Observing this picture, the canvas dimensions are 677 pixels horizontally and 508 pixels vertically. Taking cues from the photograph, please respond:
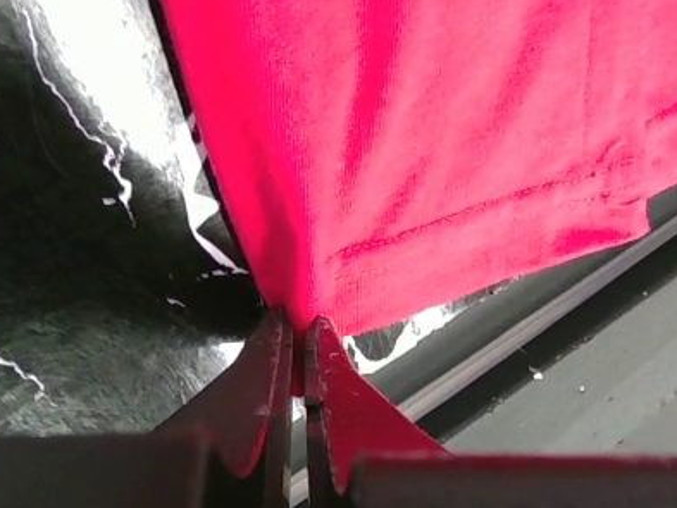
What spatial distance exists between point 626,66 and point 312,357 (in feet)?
0.364

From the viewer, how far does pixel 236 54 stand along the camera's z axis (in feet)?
0.377

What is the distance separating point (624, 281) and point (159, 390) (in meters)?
0.162

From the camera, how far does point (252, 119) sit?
121mm

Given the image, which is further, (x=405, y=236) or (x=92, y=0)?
(x=405, y=236)

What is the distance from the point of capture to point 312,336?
5.19 inches

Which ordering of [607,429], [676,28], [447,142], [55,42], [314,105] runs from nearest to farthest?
[55,42] → [314,105] → [447,142] → [676,28] → [607,429]

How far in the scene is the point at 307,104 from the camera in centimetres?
12.7

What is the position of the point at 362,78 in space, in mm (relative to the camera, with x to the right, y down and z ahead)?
(5, -35, 132)

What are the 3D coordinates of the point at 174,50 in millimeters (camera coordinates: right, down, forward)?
(-28, -35, 114)

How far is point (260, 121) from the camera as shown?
0.399ft

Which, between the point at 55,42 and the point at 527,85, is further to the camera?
the point at 527,85

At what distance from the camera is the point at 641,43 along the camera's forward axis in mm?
168

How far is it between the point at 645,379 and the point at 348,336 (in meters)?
0.150

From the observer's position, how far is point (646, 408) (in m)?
0.269

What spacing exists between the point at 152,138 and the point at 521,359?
145 mm

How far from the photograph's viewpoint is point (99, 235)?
0.121 meters

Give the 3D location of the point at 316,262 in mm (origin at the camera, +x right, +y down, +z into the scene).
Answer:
(-5, 2, 141)

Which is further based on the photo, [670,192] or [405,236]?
[670,192]

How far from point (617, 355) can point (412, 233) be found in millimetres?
124

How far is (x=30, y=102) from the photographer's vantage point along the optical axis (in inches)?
4.13

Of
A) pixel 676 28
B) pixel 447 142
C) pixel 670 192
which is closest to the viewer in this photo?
pixel 447 142

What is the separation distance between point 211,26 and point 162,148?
0.077 feet
